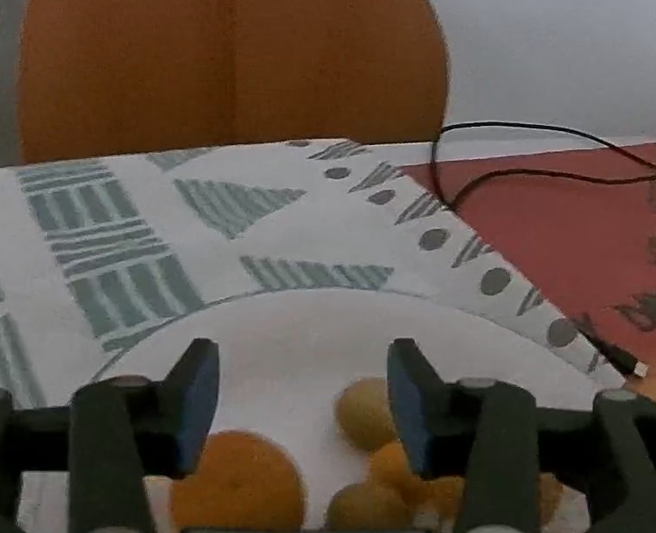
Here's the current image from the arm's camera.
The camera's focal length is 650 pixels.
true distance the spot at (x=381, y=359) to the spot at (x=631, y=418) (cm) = 16.2
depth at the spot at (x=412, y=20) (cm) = 67.9
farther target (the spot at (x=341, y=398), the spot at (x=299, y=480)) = spot at (x=341, y=398)
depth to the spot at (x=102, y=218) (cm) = 32.6
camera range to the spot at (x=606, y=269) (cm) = 40.0
